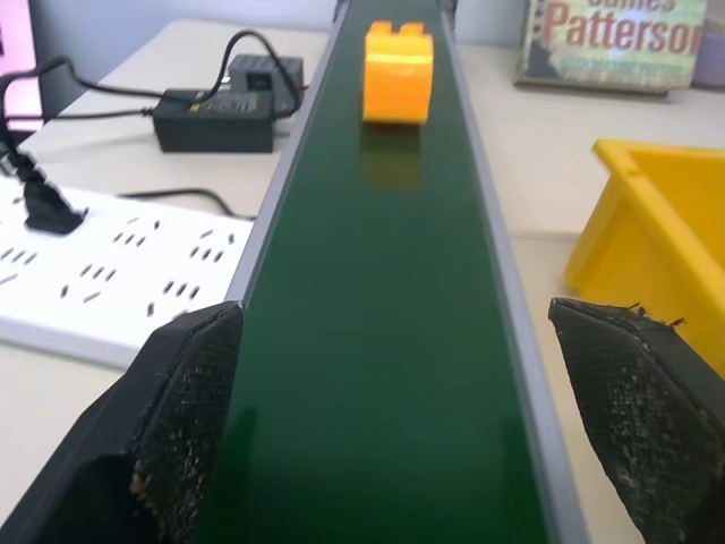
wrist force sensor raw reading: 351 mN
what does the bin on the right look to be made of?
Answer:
It looks like plastic.
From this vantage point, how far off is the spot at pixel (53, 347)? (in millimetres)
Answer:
Maybe 195 millimeters.
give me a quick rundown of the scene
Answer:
A long dark green belt-like strip with grey edges runs away from the camera between two dark gripper fingers, with a small orange block near its far end. To the left are a white power strip and a black box with cables, and to the right are a plastic bin and a book. It all sits on a pale tabletop.
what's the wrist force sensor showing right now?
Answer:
The wrist force sensor reads 351 mN.
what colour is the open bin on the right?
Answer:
It's yellow.
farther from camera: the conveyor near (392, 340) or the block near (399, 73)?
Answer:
The block, I'd say.
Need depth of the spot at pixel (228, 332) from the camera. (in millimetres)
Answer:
I'd say 91 millimeters.
